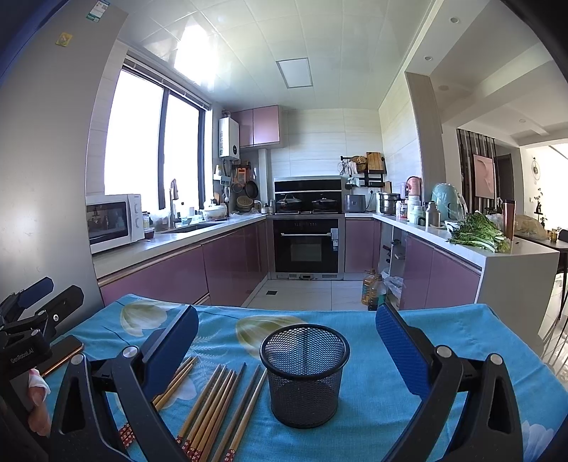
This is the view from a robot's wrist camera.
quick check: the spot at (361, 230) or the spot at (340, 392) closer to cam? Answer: the spot at (340, 392)
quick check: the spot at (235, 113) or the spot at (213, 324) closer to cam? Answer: the spot at (213, 324)
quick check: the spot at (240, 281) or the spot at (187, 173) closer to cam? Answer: the spot at (240, 281)
